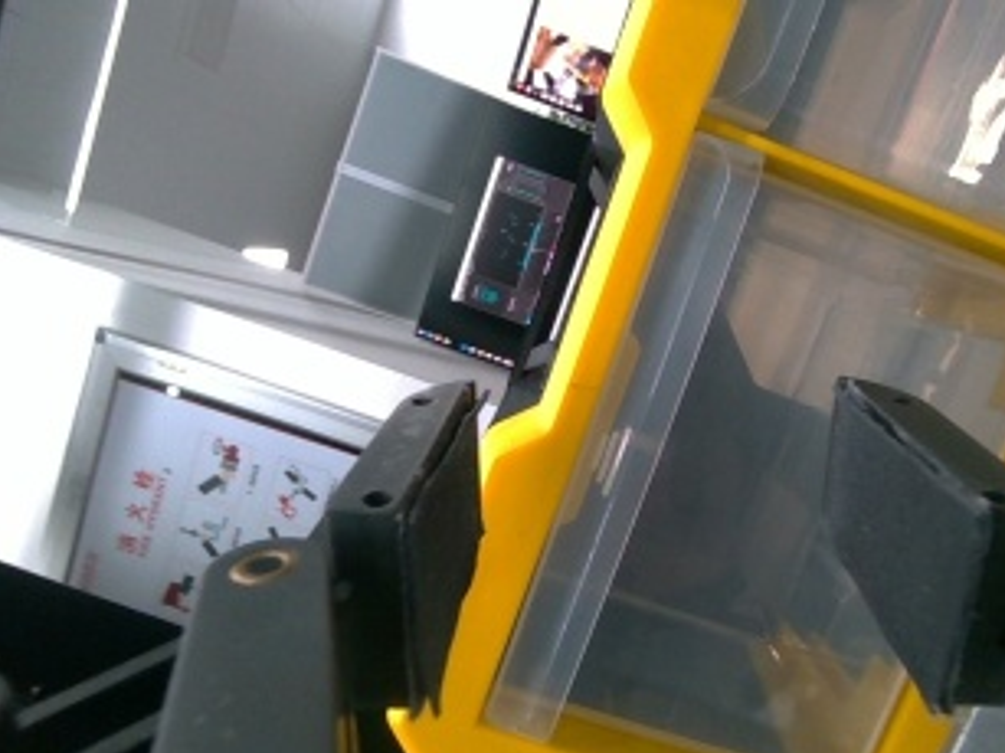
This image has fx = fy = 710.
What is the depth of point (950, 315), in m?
0.138
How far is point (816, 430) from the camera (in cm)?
14.2
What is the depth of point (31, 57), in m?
1.651
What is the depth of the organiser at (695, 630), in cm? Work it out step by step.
Physical span ≈ 11.3 cm
Edges: (690, 744), (882, 225)
Span in pixels = sqrt((882 - 690)^2 + (744 - 225)^2) = 553 px
Distance from the camera = focal length * physical span / span in pixels = 710 * 11.3 / 553 = 14.5 cm
